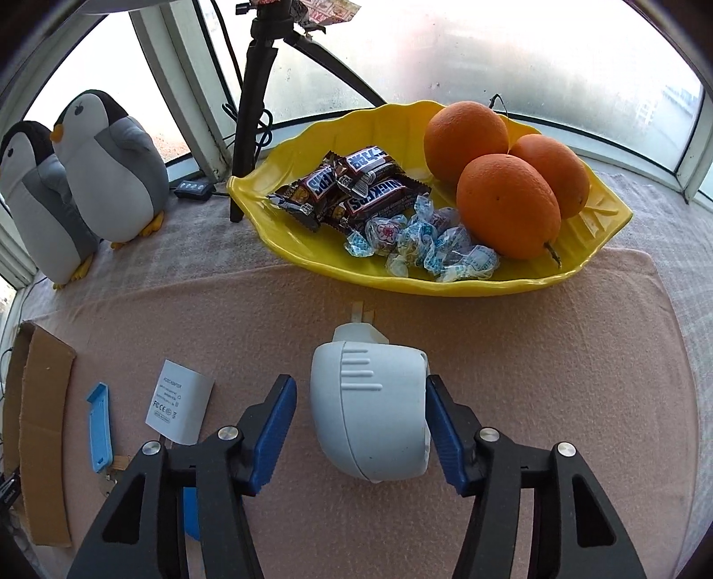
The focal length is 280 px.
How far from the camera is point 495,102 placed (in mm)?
244

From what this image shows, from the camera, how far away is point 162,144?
0.838ft

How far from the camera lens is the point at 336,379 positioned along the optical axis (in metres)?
0.100

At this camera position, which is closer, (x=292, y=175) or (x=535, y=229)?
(x=535, y=229)

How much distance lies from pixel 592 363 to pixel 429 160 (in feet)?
0.650

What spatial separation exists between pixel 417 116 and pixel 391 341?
0.211m

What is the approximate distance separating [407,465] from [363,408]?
29mm

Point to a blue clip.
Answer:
(99,427)

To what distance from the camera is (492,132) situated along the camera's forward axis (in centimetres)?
15.7

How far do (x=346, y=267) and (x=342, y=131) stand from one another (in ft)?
0.464

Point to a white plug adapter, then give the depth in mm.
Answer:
(369,409), 92 mm

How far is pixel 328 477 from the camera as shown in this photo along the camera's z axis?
0.417 feet

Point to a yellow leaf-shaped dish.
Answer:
(592, 249)

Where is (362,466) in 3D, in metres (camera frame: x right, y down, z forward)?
(0.002, 0.059, 0.092)

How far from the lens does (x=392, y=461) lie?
0.295 feet

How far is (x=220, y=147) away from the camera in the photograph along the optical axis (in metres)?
0.254

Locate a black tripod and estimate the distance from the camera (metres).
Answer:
[258, 89], 0.149 metres

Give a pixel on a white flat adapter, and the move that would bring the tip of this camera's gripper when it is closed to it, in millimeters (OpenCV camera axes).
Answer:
(178, 401), offset (-107, 17, 2)

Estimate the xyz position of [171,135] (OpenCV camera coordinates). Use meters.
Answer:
(-0.246, -0.231, 0.246)

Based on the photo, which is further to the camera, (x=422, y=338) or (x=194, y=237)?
(x=194, y=237)

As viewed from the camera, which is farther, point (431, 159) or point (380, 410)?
point (431, 159)

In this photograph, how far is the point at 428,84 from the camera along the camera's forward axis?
0.767ft
